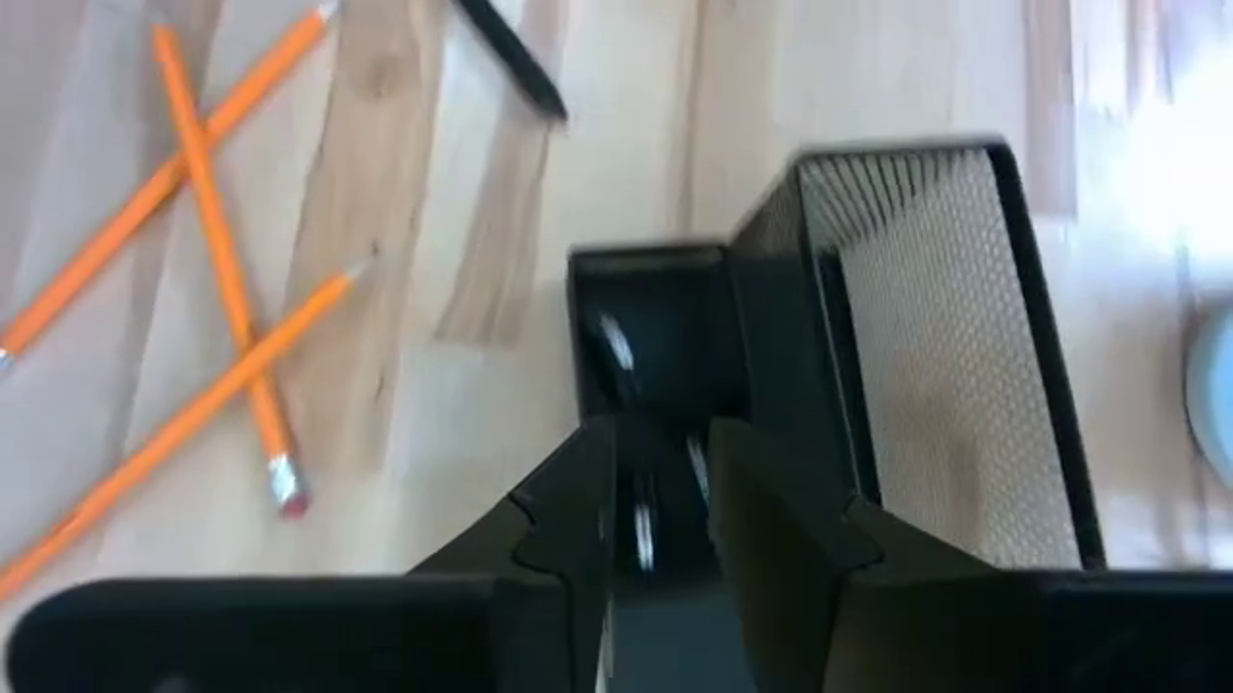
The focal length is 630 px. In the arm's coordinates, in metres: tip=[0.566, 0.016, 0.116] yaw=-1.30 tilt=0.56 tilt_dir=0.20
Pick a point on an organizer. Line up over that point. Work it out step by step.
Organizer: pixel (925, 347)
Where the gripper would land: (626, 457)
Offset right in the picture ≈ 0.088 m
Offset up in the picture ≈ 0.033 m
Picture right, in the arm's axes = (cos(yaw), sin(yaw)) = (cos(-1.30), sin(-1.30)) = (0.267, -0.964)
Picture up, in the arm's axes = (-sin(yaw), cos(yaw)) = (0.964, 0.267)
Move = offset right × picture right + offset up × picture up = 0.088 × (0.267, -0.964) + 0.033 × (0.964, 0.267) = (0.055, -0.076) m
Target = tip + move = (0.566, 0.016) + (0.055, -0.076) = (0.621, -0.060) m
Distance to move = √(0.055² + (-0.076)²) = 0.094 m
Already lined up (within 0.02 m)? 0.094 ≥ 0.02, so no
